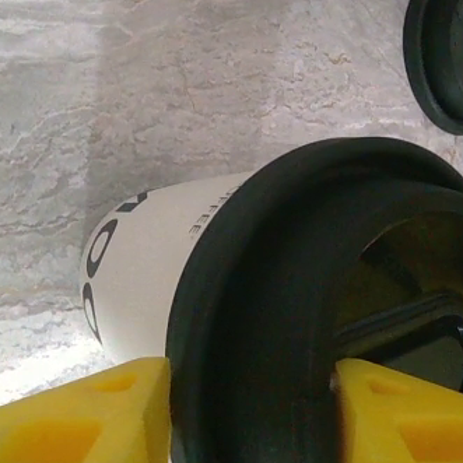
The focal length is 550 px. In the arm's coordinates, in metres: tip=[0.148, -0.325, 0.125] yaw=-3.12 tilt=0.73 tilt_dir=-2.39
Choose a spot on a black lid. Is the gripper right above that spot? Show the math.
Black lid: at (263, 308)
Spot straight below the gripper: (249, 389)
Offset right in the image ≈ 0.000 m
Offset up in the image ≈ 0.014 m
Image right, in the arm's axes = (cos(yaw), sin(yaw)) = (cos(-3.12), sin(-3.12)) = (-1.000, -0.022)
Image up, in the arm's axes = (-sin(yaw), cos(yaw)) = (0.022, -1.000)
Move = offset right × image right + offset up × image up = 0.000 × (-1.000, -0.022) + 0.014 × (0.022, -1.000) = (0.000, -0.014) m
Goal = tip + move = (0.148, -0.325) + (0.000, -0.014) = (0.148, -0.339) m
Distance to move = √(0.000² + (-0.014)²) = 0.014 m
Lined up (within 0.02 m)? 0.014 < 0.02, so yes
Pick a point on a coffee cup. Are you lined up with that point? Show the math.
Coffee cup: at (137, 266)
Spot straight below the gripper: (249, 389)
Offset right in the image ≈ 0.002 m
Offset up in the image ≈ 0.014 m
Image right, in the arm's axes = (cos(yaw), sin(yaw)) = (cos(-3.12), sin(-3.12)) = (-1.000, -0.022)
Image up, in the arm's axes = (-sin(yaw), cos(yaw)) = (0.022, -1.000)
Move = offset right × image right + offset up × image up = 0.002 × (-1.000, -0.022) + 0.014 × (0.022, -1.000) = (-0.002, -0.014) m
Goal = tip + move = (0.148, -0.325) + (-0.002, -0.014) = (0.146, -0.339) m
Distance to move = √((-0.002)² + (-0.014)²) = 0.014 m
Lined up (within 0.02 m)? 0.014 < 0.02, so yes
